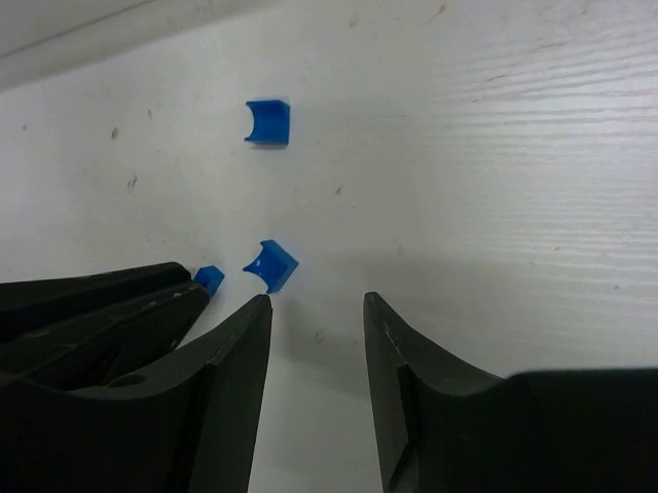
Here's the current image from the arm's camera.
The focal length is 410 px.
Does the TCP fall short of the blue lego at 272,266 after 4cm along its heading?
No.
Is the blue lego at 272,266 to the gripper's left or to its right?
Left.
